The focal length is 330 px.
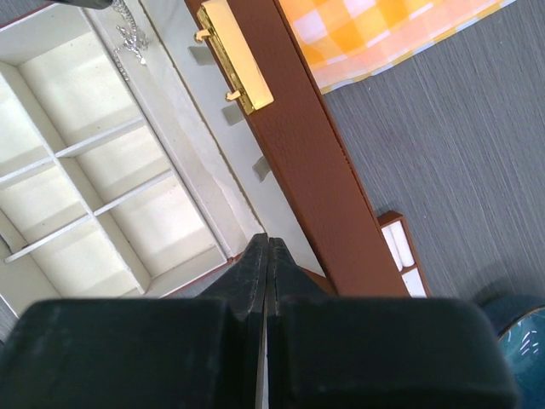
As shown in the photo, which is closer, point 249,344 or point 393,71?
point 249,344

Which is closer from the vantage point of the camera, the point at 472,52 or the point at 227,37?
the point at 227,37

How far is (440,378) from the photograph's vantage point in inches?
1.17

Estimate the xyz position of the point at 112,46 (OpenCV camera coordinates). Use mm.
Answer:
(-115, -113, 237)

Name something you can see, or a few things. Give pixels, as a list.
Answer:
- necklace (130, 37)

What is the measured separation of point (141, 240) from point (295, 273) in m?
0.26

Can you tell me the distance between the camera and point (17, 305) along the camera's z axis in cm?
26.1

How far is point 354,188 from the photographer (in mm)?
117

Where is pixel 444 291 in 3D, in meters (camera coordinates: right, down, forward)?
(0.204, 0.105, 0.397)

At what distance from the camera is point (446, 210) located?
0.38 meters

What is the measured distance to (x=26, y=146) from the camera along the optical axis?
28.6cm

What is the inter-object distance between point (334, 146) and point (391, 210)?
0.899ft

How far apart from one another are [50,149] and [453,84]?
1.268ft

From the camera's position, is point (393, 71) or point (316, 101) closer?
point (316, 101)

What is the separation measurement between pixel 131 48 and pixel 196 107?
0.258 feet

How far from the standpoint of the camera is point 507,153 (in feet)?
1.24

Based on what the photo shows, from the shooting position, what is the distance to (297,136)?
108 millimetres

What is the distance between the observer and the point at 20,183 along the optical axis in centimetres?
29.1
